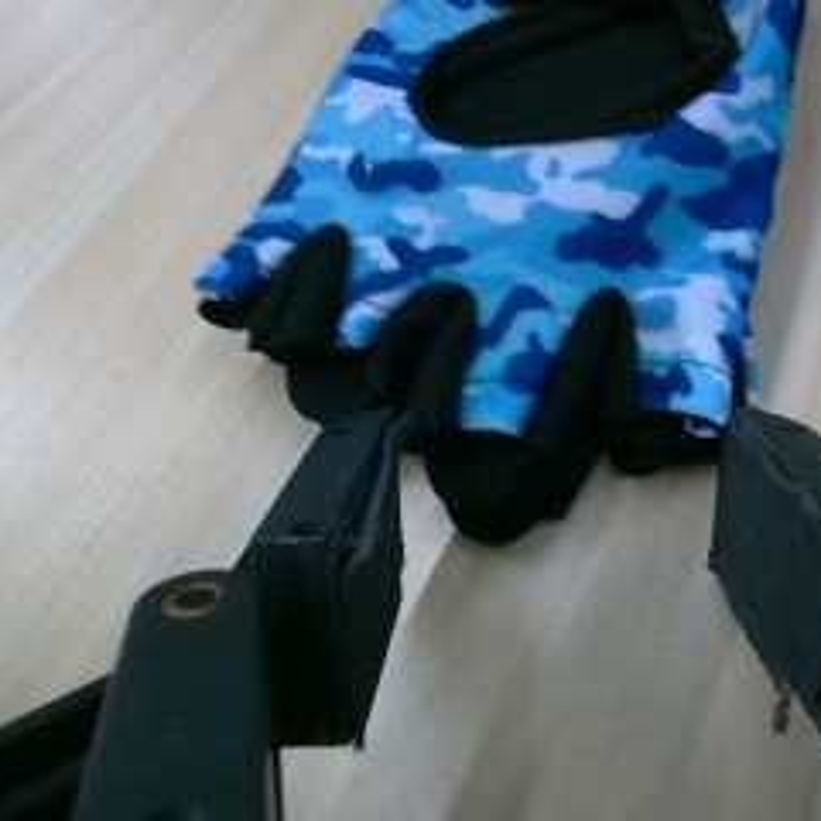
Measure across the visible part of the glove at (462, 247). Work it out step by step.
True size ≈ 8.4 cm
Edge pixels: (250, 219), (751, 287)
Size in pixels = √((751 - 250)² + (287 - 219)²) = 506 px
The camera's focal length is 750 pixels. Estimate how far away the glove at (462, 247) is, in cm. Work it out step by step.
Distance from the camera = focal length × true size / size in pixels = 750 × 8.4 / 506 = 12.5 cm
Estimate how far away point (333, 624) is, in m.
0.066
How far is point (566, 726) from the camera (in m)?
0.107
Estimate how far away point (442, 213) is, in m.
0.119
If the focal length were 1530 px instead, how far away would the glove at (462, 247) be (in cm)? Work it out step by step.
Distance from the camera = focal length × true size / size in pixels = 1530 × 8.4 / 506 = 25.4 cm
